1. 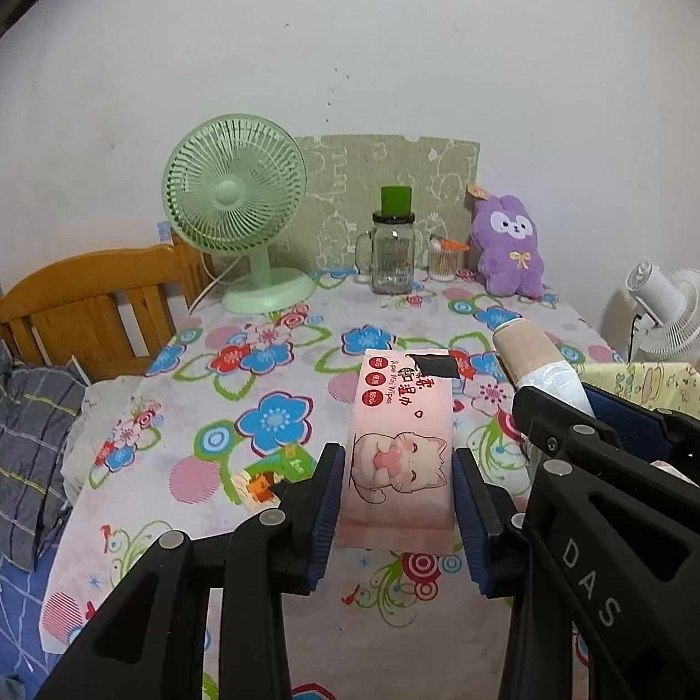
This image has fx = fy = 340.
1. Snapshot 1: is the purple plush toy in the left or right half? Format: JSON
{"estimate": "right"}
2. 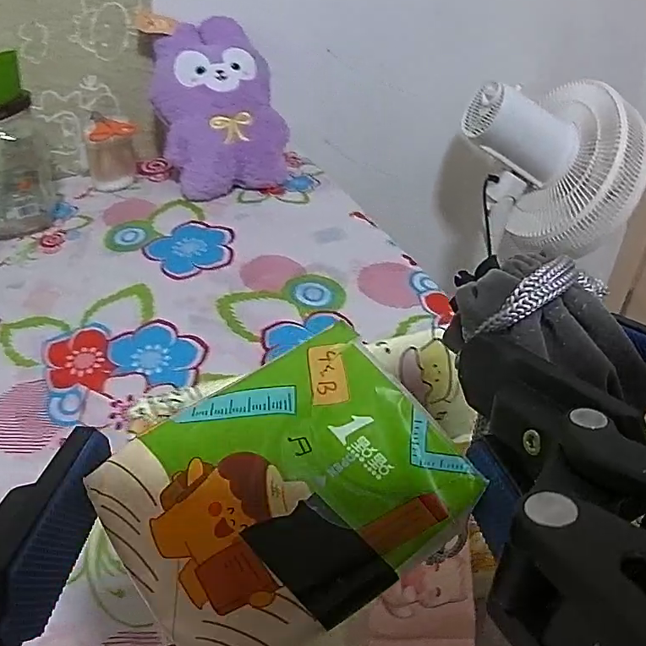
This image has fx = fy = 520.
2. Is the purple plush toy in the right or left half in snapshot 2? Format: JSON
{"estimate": "left"}
